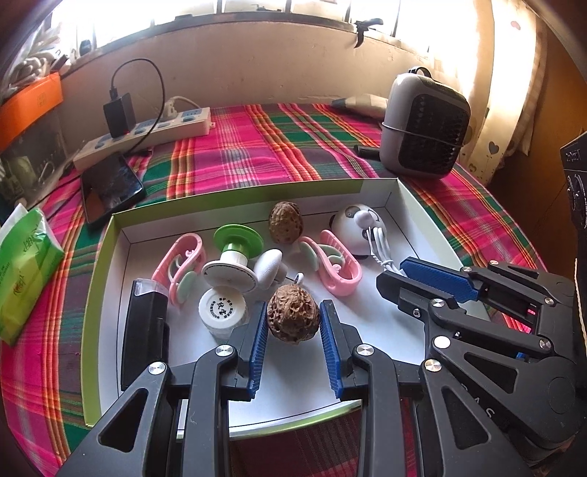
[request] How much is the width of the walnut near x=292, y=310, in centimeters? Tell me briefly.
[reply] Edge to edge, the walnut near x=292, y=310 spans 2.6 cm.
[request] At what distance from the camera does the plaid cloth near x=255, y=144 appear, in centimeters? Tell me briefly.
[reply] Along the camera's viewing axis, the plaid cloth near x=255, y=144 is 26.9 cm out.
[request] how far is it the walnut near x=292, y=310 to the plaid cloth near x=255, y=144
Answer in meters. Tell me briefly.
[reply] The 3D distance between the walnut near x=292, y=310 and the plaid cloth near x=255, y=144 comes to 0.239 m.
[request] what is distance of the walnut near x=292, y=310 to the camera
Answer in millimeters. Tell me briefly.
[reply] The distance from the camera to the walnut near x=292, y=310 is 103 mm.
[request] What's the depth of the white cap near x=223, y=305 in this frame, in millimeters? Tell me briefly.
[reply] The camera sees the white cap near x=223, y=305 at a depth of 116 mm.
